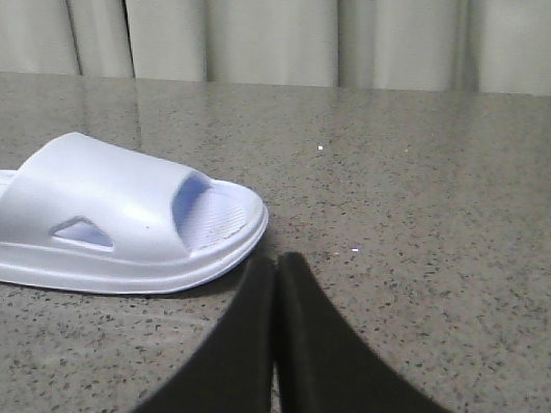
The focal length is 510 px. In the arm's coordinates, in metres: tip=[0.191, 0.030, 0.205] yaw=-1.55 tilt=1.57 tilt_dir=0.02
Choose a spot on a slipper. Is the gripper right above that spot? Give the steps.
Slipper: pixel (92, 217)
Going straight down, the gripper lands: below the picture
Gap right in the picture ≈ -0.090 m
Gap up in the picture ≈ 0.126 m
Picture right, in the arm's axes = (cos(yaw), sin(yaw)) = (cos(-1.55), sin(-1.55)) = (0.021, -1.000)
Picture up, in the arm's axes = (-sin(yaw), cos(yaw)) = (1.000, 0.021)
Move = gap right × picture right + gap up × picture up = -0.090 × (0.021, -1.000) + 0.126 × (1.000, 0.021) = (0.124, 0.093) m
Target = tip + move = (0.191, 0.030) + (0.124, 0.093) = (0.315, 0.123) m
Length of the move = √(0.124² + 0.093²) = 0.155 m
Lined up (within 0.02 m)? 0.155 ≥ 0.02, so no
